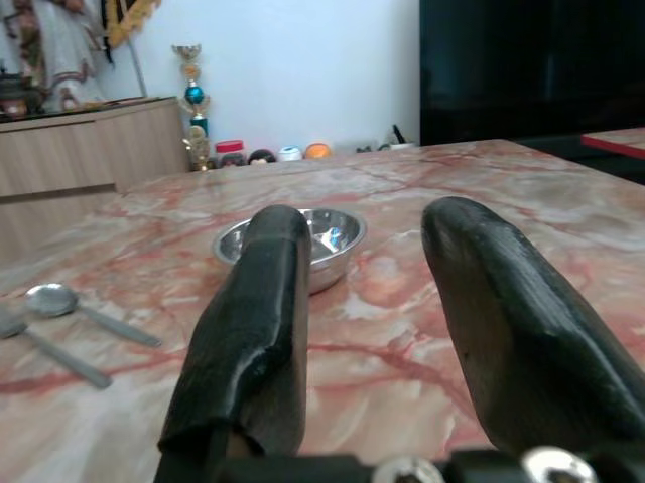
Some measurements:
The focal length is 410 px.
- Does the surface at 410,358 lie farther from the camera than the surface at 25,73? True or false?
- False.
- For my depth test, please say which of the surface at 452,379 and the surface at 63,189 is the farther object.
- The surface at 63,189.
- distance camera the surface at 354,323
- 11.6 inches.
